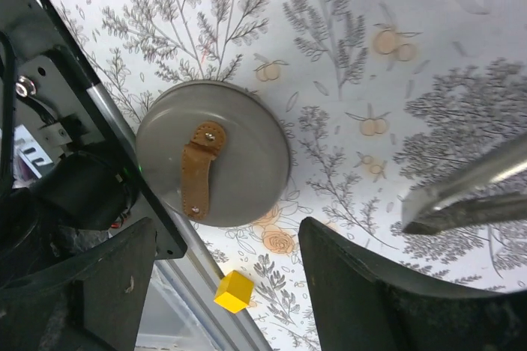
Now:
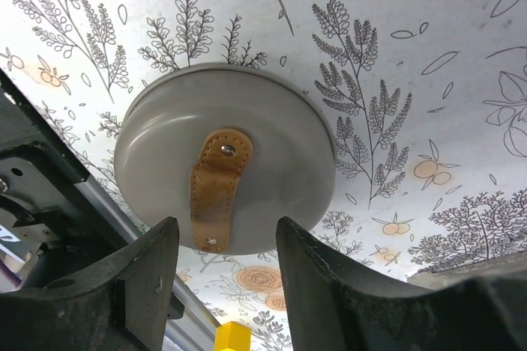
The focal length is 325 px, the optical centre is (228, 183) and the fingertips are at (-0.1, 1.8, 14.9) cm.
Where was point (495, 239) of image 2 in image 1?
[484, 137]
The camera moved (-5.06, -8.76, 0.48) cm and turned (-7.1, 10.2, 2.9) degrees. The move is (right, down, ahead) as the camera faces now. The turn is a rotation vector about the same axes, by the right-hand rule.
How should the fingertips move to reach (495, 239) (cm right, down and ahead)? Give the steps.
Same point in image 1: (484, 137)
Lens distortion: small
Corrected for the turn = (484, 137) rotated by (7.1, -10.2, -2.9) degrees = (403, 92)
Disparity in y = 92 - 239 = -147 px
Pixels from centre = 92 - 183 = -91 px
Depth = (focal length * move down - pixels from centre * move ahead) / disparity = (325 * (-8.76) - (-91) * 0.48) / (-147) = (-2847 - (-43.68)) / (-147) = -2803.32 / (-147) = 19.1 cm
Right of the camera ≈ 15.9 cm
Down from the camera ≈ 3.4 cm
From the fingertips = (right, down, depth) - fingertips = (15.9, 3.4, 19.1) - (-0.1, 1.8, 14.9) = (16.0, 1.6, 4.2) cm
Would the fingertips close on that exact spot? no
